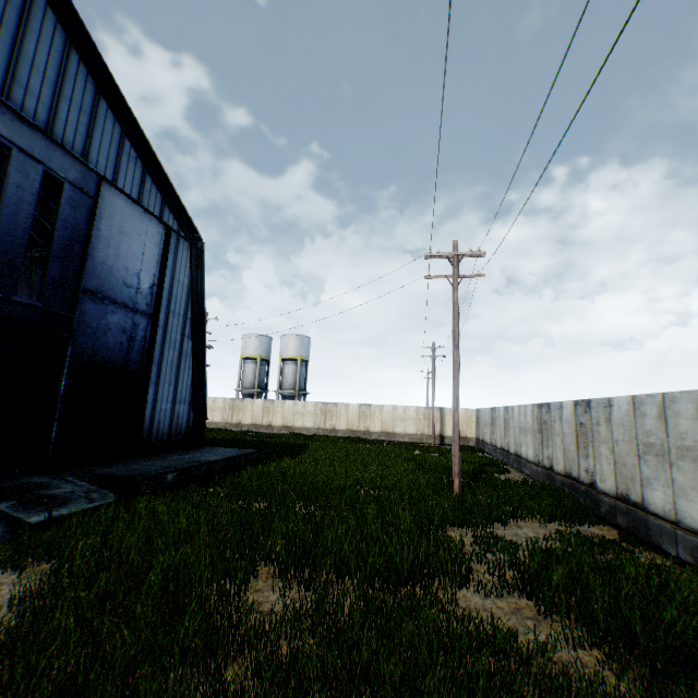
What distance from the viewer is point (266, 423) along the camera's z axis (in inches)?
1539

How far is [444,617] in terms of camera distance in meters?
5.30

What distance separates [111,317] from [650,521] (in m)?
18.3

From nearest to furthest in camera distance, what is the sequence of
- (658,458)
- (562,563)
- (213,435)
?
(562,563) → (658,458) → (213,435)

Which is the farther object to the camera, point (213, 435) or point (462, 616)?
point (213, 435)

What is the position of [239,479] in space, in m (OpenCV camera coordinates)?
(-4.01, 4.77, 12.78)

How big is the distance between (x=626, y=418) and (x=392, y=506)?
6.98 meters

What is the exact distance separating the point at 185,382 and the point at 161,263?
6.02 metres

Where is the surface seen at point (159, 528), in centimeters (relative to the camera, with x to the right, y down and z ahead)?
(-399, 379, 736)

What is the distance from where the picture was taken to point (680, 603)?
17.7ft

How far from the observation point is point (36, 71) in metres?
10.9

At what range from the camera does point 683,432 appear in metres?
7.59

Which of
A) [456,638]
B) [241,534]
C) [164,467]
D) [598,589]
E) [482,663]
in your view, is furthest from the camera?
[164,467]

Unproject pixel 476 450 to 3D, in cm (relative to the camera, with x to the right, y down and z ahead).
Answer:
(1037, 832, 2848)

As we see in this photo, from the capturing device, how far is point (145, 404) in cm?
1520

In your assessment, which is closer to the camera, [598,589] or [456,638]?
[456,638]

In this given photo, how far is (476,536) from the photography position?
8.80m

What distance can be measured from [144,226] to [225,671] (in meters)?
16.2

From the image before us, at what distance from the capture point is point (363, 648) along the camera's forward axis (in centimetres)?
389

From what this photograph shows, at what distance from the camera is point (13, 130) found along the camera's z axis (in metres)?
10.2

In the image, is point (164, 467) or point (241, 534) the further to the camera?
point (164, 467)

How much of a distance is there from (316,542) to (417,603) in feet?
9.35

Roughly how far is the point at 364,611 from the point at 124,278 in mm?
14758
